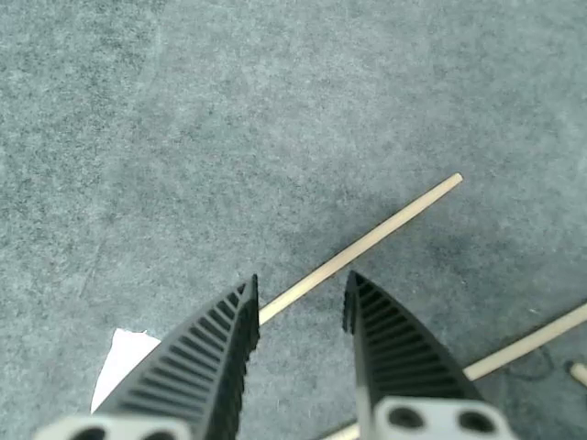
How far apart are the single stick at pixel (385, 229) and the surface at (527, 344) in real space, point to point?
I'd say 0.078 m.

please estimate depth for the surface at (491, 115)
0.192 m.

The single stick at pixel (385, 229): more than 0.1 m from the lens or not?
yes

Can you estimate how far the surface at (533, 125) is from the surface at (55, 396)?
About 0.249 m.

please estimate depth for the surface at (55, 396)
That's 0.185 m.

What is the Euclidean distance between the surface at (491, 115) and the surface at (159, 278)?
I'd say 0.170 m.

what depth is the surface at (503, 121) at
It's about 0.192 m away.

